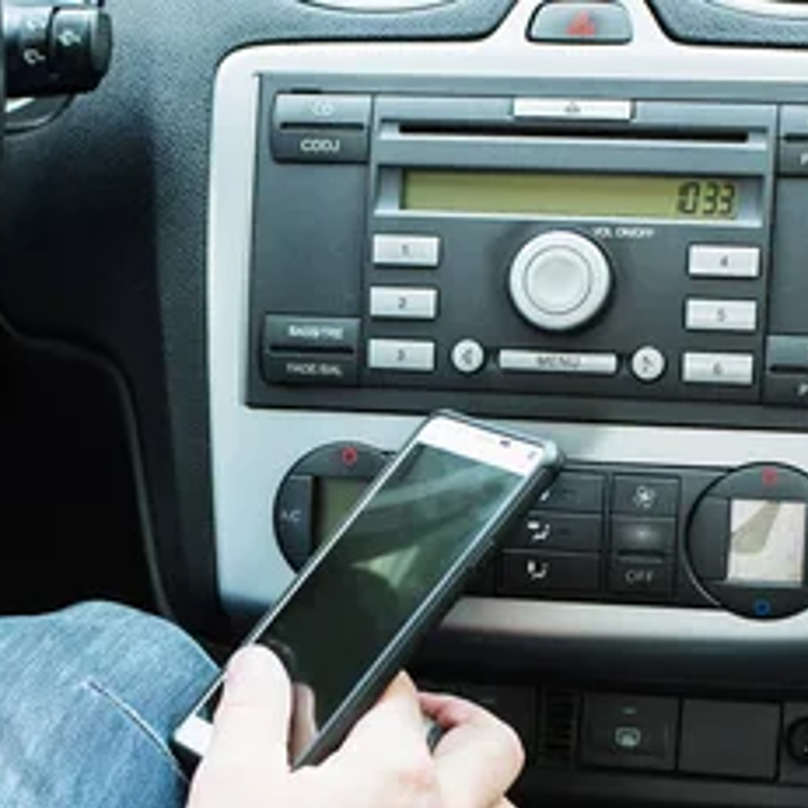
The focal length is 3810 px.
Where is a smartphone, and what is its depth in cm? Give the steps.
Pixel: (390, 575)
Endpoints: (197, 760), (512, 431)
Apparent size = √((512 - 197)² + (760 - 431)²) = 455 px
Actual size ≈ 15.3 cm
Distance from the camera = focal length · actual size / apparent size = 3810 · 15.3 / 455 = 128.1 cm
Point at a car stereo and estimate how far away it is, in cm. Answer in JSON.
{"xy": [575, 250], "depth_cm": 137.3}
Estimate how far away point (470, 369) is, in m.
1.392
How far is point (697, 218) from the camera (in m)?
1.369
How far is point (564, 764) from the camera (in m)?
1.459
